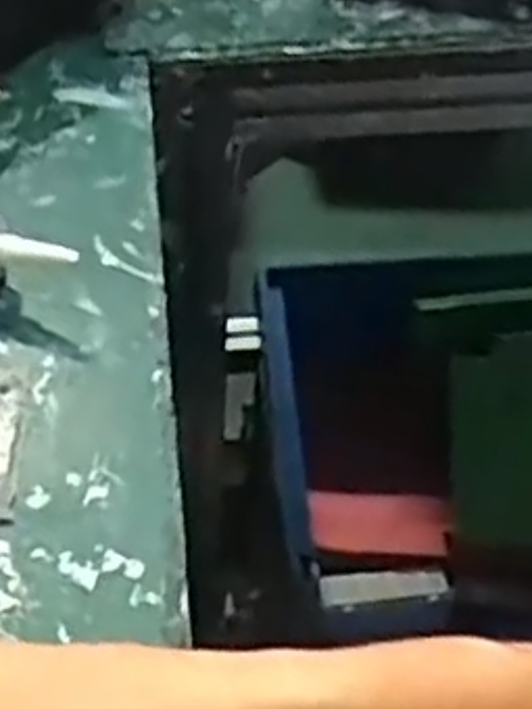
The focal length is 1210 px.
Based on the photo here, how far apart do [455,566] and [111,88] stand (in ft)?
2.02

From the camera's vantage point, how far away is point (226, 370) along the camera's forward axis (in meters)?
1.21

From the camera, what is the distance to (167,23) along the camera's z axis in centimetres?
54.7

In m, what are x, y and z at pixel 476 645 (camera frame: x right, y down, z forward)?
(0.052, 0.073, 0.316)

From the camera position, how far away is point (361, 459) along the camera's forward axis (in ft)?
3.60

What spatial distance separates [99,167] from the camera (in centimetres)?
49.2

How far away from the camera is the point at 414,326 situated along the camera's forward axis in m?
1.09

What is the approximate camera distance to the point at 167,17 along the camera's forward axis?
549 millimetres

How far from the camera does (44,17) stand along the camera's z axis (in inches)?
21.08

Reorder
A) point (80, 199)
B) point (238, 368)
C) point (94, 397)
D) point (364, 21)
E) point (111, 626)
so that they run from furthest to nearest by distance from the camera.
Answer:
point (238, 368), point (364, 21), point (80, 199), point (94, 397), point (111, 626)

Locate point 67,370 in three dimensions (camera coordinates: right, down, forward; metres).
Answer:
(-0.072, 0.006, 0.434)

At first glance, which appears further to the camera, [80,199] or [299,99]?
[299,99]

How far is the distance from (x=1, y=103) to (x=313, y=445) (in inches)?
25.10

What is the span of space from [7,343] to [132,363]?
0.155 ft

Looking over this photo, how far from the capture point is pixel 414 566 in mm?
1036

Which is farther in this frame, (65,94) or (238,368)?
(238,368)

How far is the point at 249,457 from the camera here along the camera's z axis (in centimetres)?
123.8

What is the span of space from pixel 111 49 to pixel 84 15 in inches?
1.13

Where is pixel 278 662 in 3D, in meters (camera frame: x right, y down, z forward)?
(0.003, 0.074, 0.298)

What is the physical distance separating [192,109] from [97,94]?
0.06 metres

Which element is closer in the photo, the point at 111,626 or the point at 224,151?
the point at 111,626

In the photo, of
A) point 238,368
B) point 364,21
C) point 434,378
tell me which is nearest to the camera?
point 364,21

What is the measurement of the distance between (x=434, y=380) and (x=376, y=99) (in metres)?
0.55
